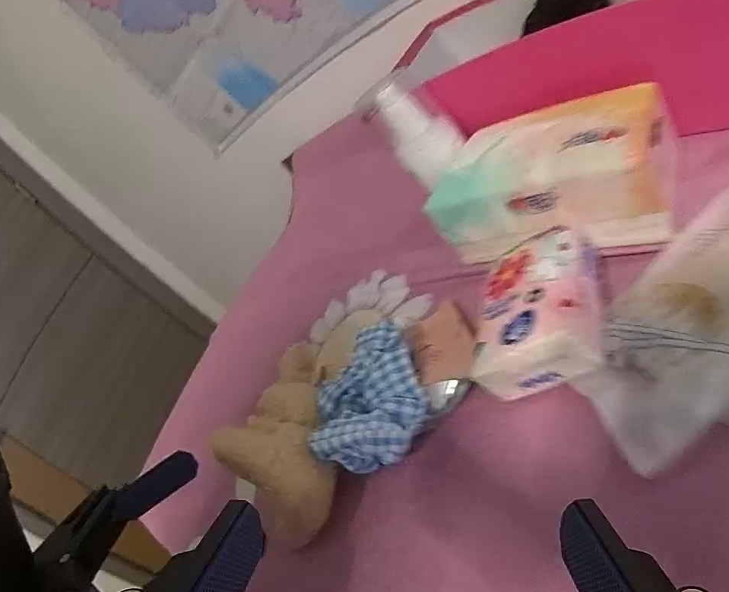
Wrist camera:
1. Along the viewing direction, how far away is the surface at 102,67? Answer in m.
0.756 m
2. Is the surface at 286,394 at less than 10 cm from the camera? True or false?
False
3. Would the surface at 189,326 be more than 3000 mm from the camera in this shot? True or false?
False
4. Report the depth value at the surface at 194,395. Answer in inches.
18.9 in
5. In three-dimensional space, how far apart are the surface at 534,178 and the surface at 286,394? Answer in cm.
16.4 cm
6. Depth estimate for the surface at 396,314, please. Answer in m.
0.307 m
